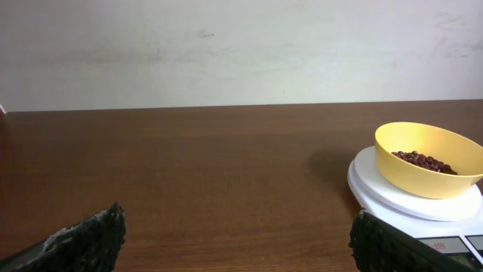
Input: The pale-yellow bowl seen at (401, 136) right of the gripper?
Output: Yes.
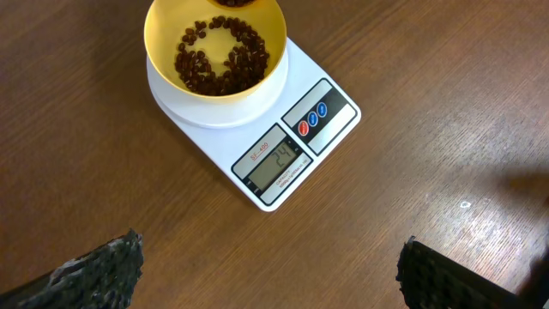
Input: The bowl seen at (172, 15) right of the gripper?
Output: No.
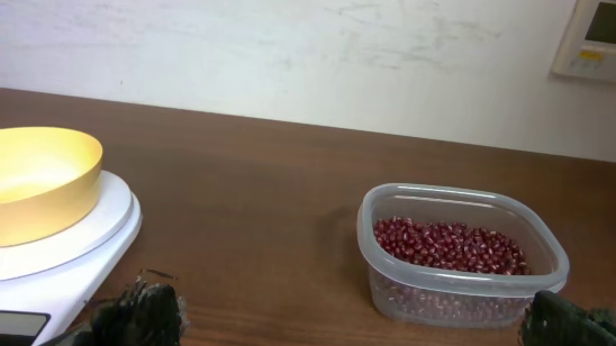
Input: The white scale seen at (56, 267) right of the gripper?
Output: No.
